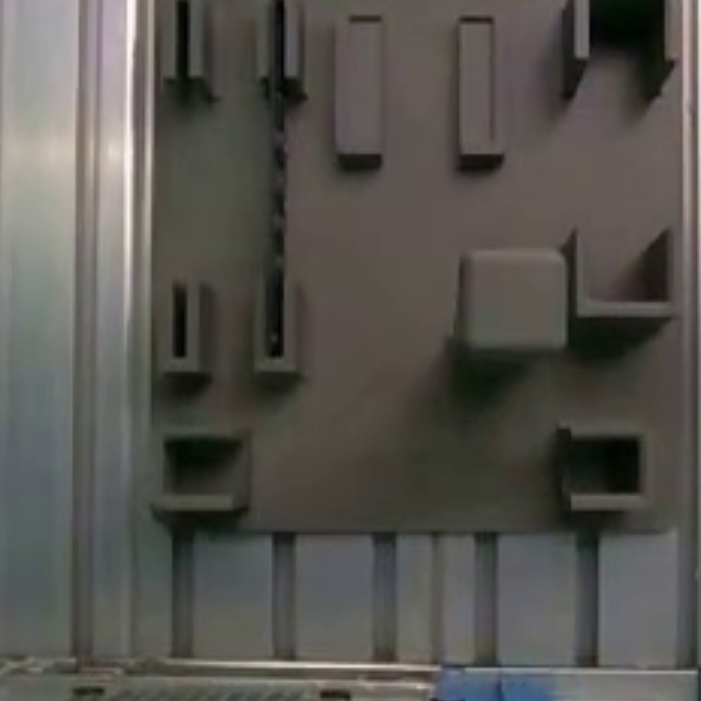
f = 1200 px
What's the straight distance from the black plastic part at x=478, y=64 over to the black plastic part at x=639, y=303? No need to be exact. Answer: Estimated: 115 mm.
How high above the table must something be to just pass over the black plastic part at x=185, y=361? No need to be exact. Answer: It reaches 30 mm.
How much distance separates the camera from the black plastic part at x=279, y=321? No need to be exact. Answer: I'd say 449 mm.
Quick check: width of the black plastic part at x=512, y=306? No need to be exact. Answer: That'd be about 30 mm.
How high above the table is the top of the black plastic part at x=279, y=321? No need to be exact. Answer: Its top is 31 mm up.
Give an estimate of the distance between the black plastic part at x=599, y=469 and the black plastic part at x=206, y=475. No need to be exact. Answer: Straight line: 146 mm.
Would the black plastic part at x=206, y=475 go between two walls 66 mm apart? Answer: yes
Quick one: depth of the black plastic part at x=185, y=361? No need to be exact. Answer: 440 mm from the camera.
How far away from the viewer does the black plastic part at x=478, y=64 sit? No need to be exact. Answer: The depth is 457 mm.
